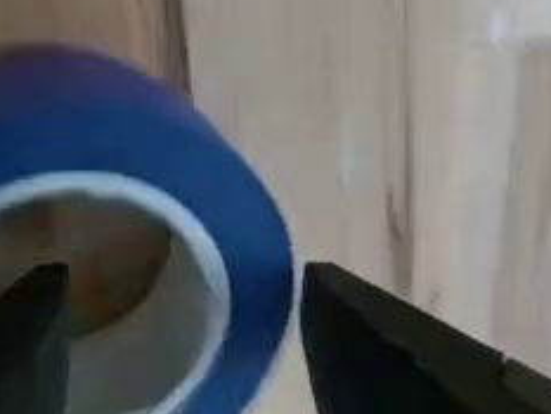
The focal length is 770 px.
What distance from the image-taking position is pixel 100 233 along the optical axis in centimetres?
11.4

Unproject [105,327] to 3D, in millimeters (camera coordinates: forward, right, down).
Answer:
(120, -27, 19)

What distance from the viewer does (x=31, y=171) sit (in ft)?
0.270

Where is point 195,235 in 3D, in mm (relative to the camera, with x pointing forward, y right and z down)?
(93, -10, 3)

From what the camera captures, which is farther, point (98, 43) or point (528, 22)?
point (528, 22)

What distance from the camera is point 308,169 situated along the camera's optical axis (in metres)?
0.127

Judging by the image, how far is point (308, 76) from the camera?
120mm

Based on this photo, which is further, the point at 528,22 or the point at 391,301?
the point at 528,22

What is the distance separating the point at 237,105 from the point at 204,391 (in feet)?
0.141

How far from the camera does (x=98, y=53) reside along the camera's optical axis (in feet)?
0.349

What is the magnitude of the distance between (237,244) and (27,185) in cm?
2.8

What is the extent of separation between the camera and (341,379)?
94 mm

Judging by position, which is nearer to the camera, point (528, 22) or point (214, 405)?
point (214, 405)

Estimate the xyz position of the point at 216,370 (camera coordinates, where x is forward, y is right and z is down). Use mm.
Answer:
(104, -8, 22)

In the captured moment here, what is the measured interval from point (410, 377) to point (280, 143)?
5.4cm

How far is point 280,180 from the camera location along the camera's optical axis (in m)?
0.127

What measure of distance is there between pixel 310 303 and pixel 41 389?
0.123 feet

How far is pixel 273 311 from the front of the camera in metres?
0.103

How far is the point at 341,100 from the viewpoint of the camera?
0.124 metres
